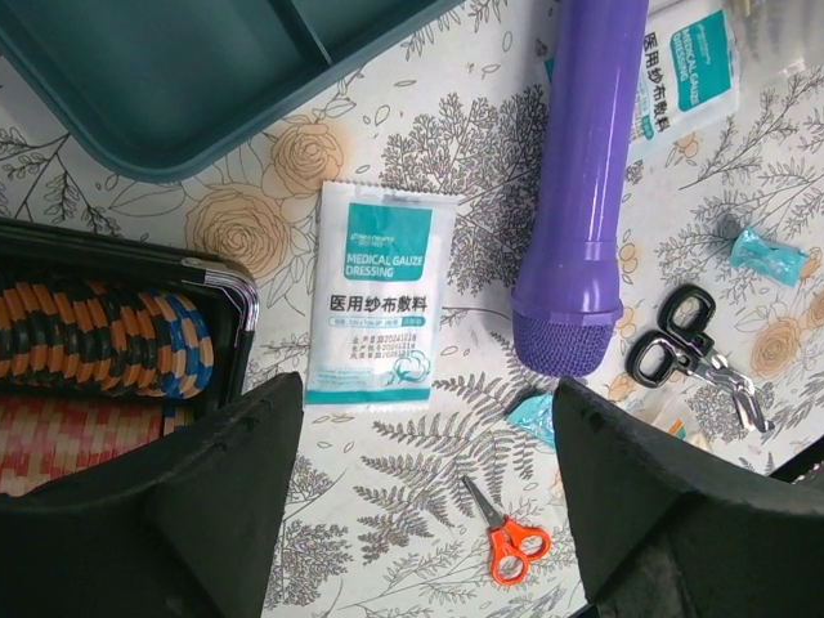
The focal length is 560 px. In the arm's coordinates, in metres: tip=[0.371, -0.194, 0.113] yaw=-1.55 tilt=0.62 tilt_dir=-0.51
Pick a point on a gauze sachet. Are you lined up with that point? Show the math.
Gauze sachet: at (385, 225)
Going straight down, the gripper lands at: (347, 285)
Offset right in the picture ~ 0.017 m
Offset up in the picture ~ 0.024 m
Picture right, in the arm's axes = (cos(yaw), sin(yaw)) = (cos(-1.55), sin(-1.55)) = (0.021, -1.000)
Picture up, in the arm's axes = (-sin(yaw), cos(yaw)) = (1.000, 0.021)
Move = offset right * picture right + offset up * picture up = 0.017 * (0.021, -1.000) + 0.024 * (1.000, 0.021) = (0.024, -0.016) m
Goal = tip + move = (0.371, -0.194) + (0.024, -0.016) = (0.395, -0.210) m
Distance to move = sqrt(0.024**2 + (-0.016)**2) = 0.029 m
Lined up (within 0.02 m)? 0.029 >= 0.02, so no
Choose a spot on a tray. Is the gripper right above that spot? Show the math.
Tray: at (165, 76)
Going straight down, the gripper lands at: (347, 285)
Offset right in the picture ~ -0.059 m
Offset up in the picture ~ 0.080 m
Picture right, in the arm's axes = (cos(yaw), sin(yaw)) = (cos(-1.55), sin(-1.55)) = (0.021, -1.000)
Picture up, in the arm's axes = (-sin(yaw), cos(yaw)) = (1.000, 0.021)
Move = offset right * picture right + offset up * picture up = -0.059 * (0.021, -1.000) + 0.080 * (1.000, 0.021) = (0.079, 0.061) m
Goal = tip + move = (0.371, -0.194) + (0.079, 0.061) = (0.450, -0.133) m
Distance to move = sqrt(0.079**2 + 0.061**2) = 0.100 m
Lined up (within 0.02 m)? 0.100 >= 0.02, so no
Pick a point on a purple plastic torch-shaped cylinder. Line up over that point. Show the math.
Purple plastic torch-shaped cylinder: at (567, 305)
Going straight down, the gripper lands at: (347, 285)
Offset right in the picture ~ 0.083 m
Offset up in the picture ~ -0.006 m
Picture right, in the arm's axes = (cos(yaw), sin(yaw)) = (cos(-1.55), sin(-1.55)) = (0.021, -1.000)
Picture up, in the arm's axes = (-sin(yaw), cos(yaw)) = (1.000, 0.021)
Move = offset right * picture right + offset up * picture up = 0.083 * (0.021, -1.000) + (-0.006) * (1.000, 0.021) = (-0.004, -0.083) m
Goal = tip + move = (0.371, -0.194) + (-0.004, -0.083) = (0.367, -0.277) m
Distance to move = sqrt((-0.004)**2 + (-0.083)**2) = 0.083 m
Lined up before the move (within 0.02 m)? 0.083 >= 0.02, so no
